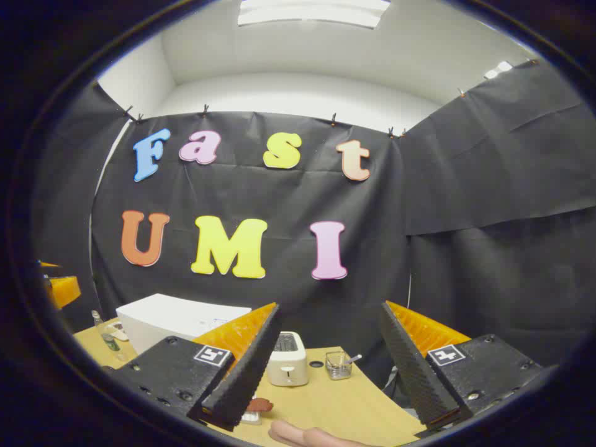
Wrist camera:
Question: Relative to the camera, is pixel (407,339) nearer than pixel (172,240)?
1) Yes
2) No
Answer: 1

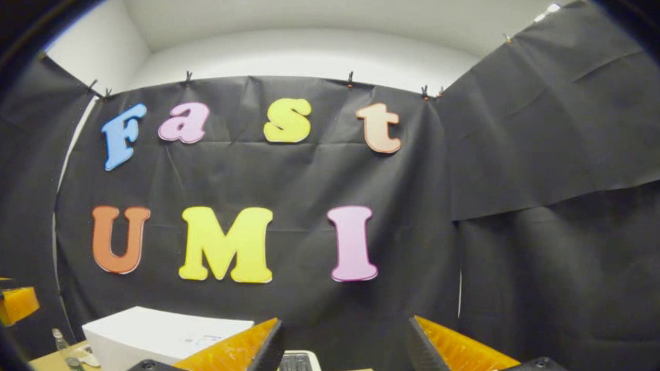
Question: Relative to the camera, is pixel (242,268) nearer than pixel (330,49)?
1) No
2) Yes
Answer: 2

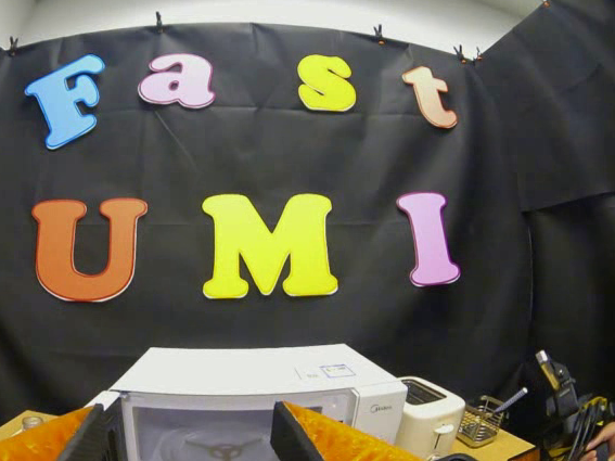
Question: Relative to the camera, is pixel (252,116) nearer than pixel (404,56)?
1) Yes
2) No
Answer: 1

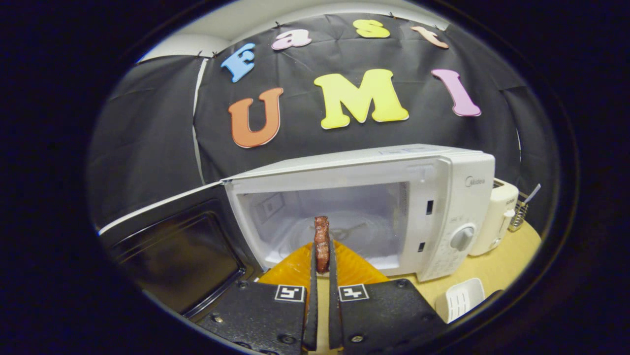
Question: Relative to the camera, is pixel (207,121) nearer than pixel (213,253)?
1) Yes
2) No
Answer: 2

